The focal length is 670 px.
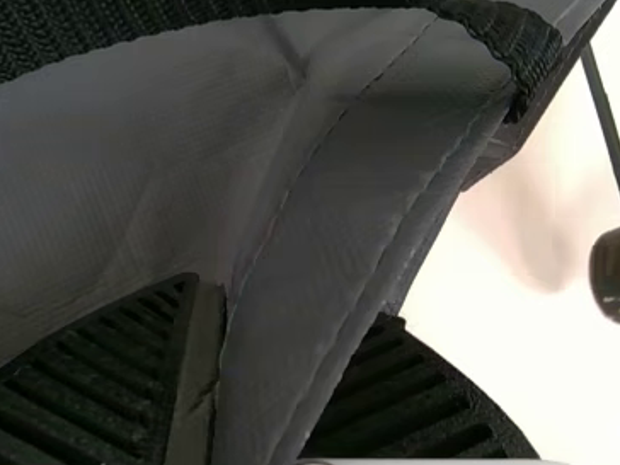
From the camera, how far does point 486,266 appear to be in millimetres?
445

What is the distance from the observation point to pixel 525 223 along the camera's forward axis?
47.2cm

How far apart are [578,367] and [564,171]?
0.478 feet

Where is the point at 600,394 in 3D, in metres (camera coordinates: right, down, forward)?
(0.199, 0.111, 0.461)

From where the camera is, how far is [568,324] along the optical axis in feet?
1.525

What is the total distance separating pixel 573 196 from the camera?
0.503m

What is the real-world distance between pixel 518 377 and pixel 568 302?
74mm

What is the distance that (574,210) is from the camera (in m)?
0.499

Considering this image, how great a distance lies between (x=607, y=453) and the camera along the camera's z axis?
0.450m

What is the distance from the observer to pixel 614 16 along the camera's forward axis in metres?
0.590

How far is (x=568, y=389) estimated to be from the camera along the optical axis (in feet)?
1.473

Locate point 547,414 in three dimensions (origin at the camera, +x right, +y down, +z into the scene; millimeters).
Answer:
(154, 118, 435)

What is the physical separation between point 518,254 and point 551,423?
0.112 m

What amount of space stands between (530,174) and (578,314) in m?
0.105

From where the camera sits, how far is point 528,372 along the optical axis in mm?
437

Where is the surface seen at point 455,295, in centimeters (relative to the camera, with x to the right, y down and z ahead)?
(9.2, 4.0, 42.7)
